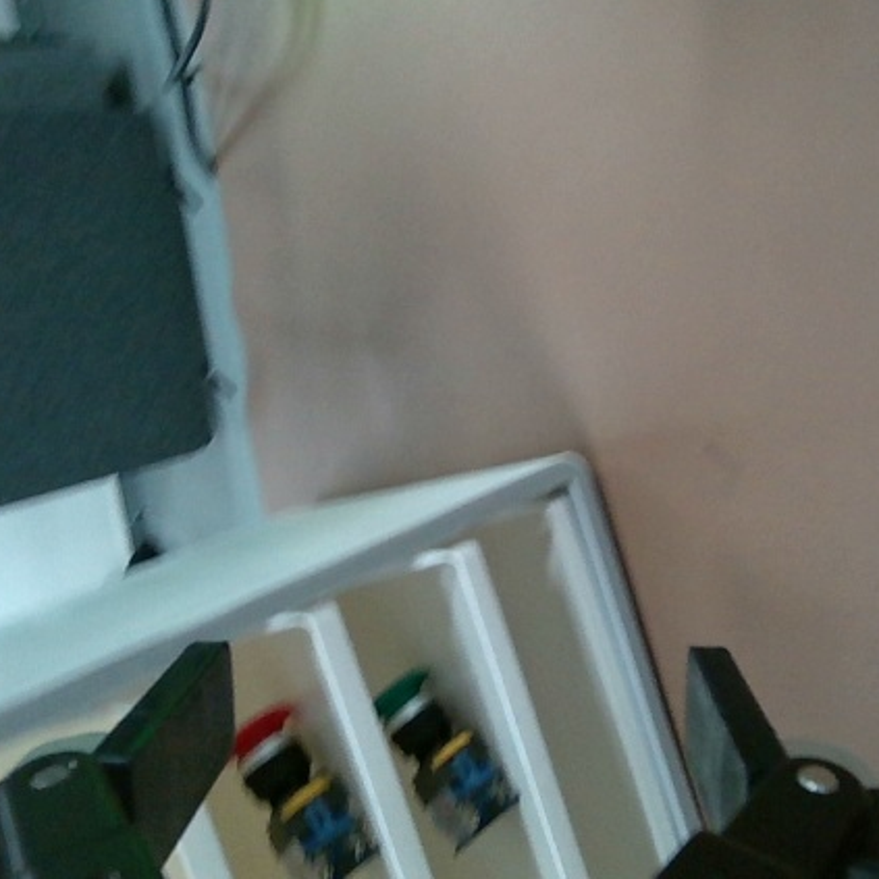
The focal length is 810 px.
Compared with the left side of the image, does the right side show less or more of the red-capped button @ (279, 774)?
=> Less
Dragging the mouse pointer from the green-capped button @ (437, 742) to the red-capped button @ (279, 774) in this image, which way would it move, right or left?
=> Left
